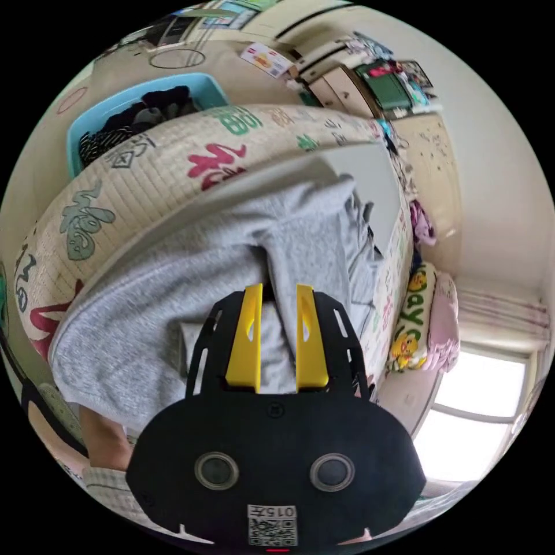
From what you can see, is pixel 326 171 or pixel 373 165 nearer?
pixel 326 171

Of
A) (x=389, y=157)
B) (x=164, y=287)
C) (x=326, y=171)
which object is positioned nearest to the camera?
(x=164, y=287)

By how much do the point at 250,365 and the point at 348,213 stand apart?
40.4 centimetres

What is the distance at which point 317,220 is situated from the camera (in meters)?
0.291

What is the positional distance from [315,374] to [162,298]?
0.593 feet

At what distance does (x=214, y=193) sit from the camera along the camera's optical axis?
0.185 meters

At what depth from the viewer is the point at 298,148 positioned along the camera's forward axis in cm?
28.4

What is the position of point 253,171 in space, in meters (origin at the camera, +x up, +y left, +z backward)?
(0.179, 0.041, -0.224)

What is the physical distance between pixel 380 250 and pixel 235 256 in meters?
0.538

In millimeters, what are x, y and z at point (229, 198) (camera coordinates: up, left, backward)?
(115, 68, -196)

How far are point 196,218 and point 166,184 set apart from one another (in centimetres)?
6.9

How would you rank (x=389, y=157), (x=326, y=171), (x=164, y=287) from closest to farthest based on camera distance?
(x=164, y=287)
(x=326, y=171)
(x=389, y=157)

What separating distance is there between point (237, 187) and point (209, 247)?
0.317 ft

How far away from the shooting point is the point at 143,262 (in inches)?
5.63

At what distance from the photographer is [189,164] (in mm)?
169

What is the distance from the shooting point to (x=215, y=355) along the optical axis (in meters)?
0.070

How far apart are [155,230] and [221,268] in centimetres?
9.5

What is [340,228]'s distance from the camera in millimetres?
337

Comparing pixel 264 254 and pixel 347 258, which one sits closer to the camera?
pixel 264 254

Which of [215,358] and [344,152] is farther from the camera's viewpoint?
[344,152]

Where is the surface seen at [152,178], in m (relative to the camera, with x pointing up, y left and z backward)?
(0.132, 0.162, -0.142)

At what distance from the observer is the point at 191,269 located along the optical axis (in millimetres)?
177

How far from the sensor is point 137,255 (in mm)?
138
